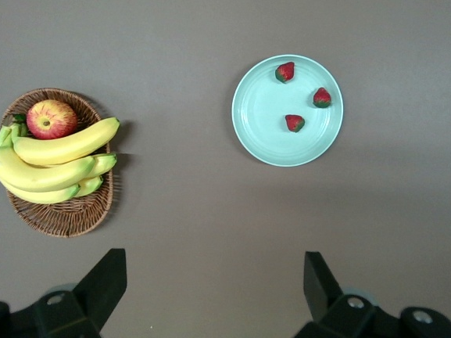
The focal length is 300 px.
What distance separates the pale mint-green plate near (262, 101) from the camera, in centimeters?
55.9 centimeters

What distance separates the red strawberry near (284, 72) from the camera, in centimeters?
52.6 centimeters

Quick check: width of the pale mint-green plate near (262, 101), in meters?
0.197 meters

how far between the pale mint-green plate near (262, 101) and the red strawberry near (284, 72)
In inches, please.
2.6 inches

